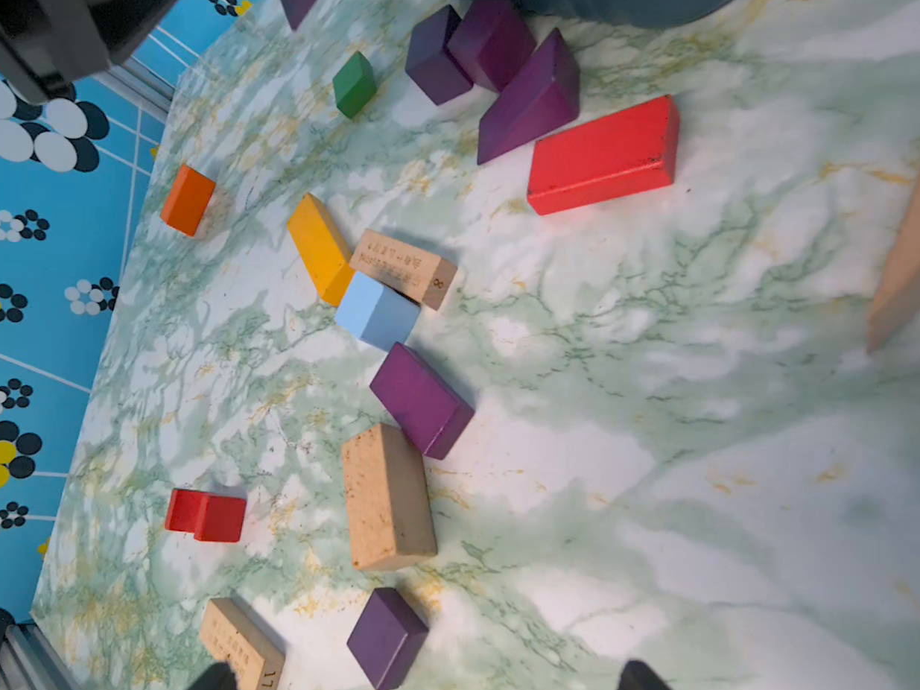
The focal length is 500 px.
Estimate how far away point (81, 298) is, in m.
0.68
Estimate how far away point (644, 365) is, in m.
0.19
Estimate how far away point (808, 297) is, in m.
0.16
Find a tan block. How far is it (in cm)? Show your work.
Pixel: (387, 500)
Edges: (346, 501), (426, 493)
Size in the image = sqrt((426 - 346)^2 + (501 - 493)^2) = 80 px
Physical size: about 3.8 cm
Distance from the camera = focal length * physical size / size in the image = 500 * 3.8 / 80 = 23.8 cm
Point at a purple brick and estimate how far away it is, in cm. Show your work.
Pixel: (417, 398)
Edges: (398, 422), (441, 378)
Size in the image = sqrt((441 - 398)^2 + (422 - 378)^2) = 62 px
Physical size: about 3.0 cm
Distance from the camera = focal length * physical size / size in the image = 500 * 3.0 / 62 = 24.2 cm
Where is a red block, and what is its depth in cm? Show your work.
Pixel: (611, 159)
Edges: (592, 121), (615, 197)
Size in the image = sqrt((615 - 592)^2 + (197 - 121)^2) = 79 px
Physical size: about 3.3 cm
Distance from the camera = focal length * physical size / size in the image = 500 * 3.3 / 79 = 20.9 cm
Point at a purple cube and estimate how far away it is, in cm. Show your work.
Pixel: (387, 636)
Edges: (356, 624), (415, 656)
Size in the image = sqrt((415 - 356)^2 + (656 - 624)^2) = 67 px
Physical size: about 3.0 cm
Distance from the camera = focal length * physical size / size in the image = 500 * 3.0 / 67 = 22.4 cm
